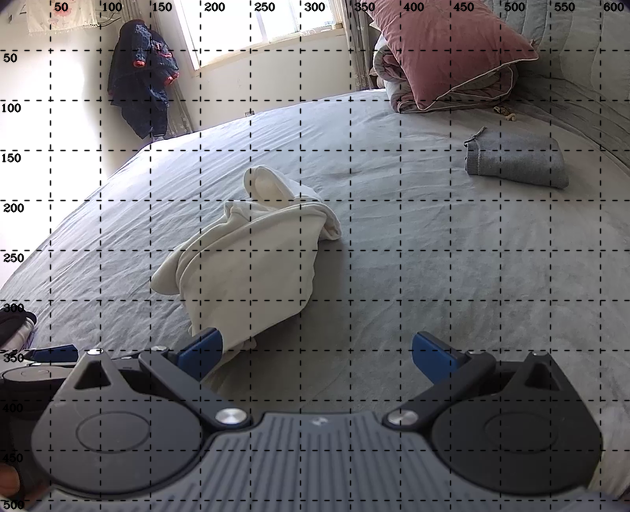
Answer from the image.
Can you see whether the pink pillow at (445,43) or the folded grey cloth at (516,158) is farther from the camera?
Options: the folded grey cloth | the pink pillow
the pink pillow
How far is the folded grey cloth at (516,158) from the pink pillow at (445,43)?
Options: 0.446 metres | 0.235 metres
0.446 metres
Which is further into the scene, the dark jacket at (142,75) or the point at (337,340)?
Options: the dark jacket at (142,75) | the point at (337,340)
the dark jacket at (142,75)
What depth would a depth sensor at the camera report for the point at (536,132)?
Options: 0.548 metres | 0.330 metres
0.548 metres
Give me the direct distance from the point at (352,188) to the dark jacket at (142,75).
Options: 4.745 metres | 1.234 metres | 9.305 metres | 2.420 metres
2.420 metres
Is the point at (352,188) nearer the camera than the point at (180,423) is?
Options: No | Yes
No
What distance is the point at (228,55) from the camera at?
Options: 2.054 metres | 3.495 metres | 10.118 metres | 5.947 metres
2.054 metres
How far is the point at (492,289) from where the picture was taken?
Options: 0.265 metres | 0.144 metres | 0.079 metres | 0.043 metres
0.265 metres
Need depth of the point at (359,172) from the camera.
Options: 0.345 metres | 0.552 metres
0.552 metres
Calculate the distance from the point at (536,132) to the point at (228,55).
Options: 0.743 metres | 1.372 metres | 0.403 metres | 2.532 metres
2.532 metres
